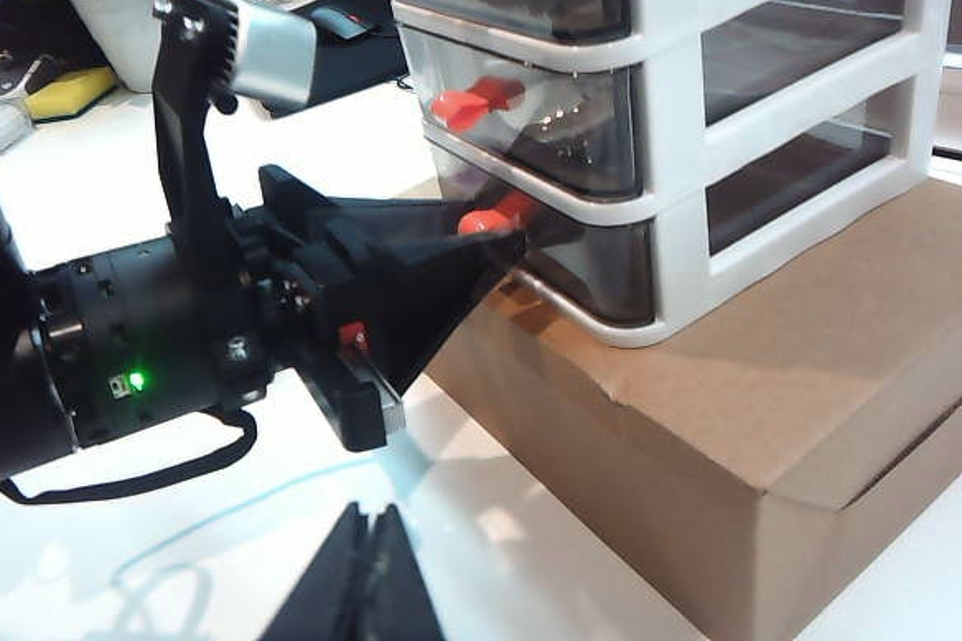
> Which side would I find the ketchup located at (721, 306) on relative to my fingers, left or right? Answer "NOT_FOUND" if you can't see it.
NOT_FOUND
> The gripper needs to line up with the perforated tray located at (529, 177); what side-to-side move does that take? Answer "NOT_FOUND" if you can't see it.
NOT_FOUND
> Is the drawer located at (583, 131) to the gripper's left or to its right? Answer "NOT_FOUND" if you can't see it.
right
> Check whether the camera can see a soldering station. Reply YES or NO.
NO
